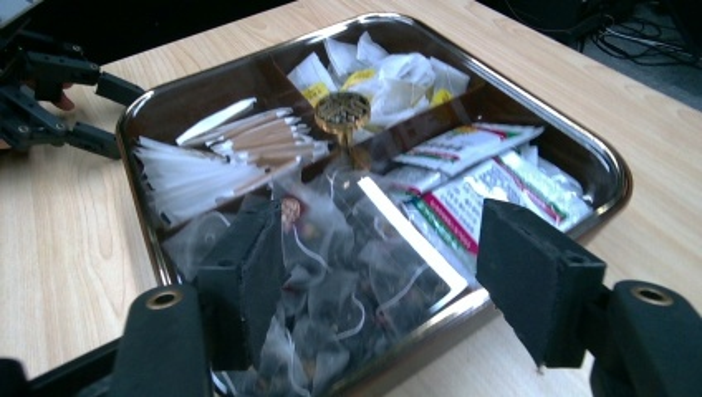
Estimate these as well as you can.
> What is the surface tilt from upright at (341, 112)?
~86 deg.
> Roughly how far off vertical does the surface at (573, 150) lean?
~4 deg.
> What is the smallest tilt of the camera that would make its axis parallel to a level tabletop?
~52 deg.
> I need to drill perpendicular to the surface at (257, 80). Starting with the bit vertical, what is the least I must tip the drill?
~85 deg.
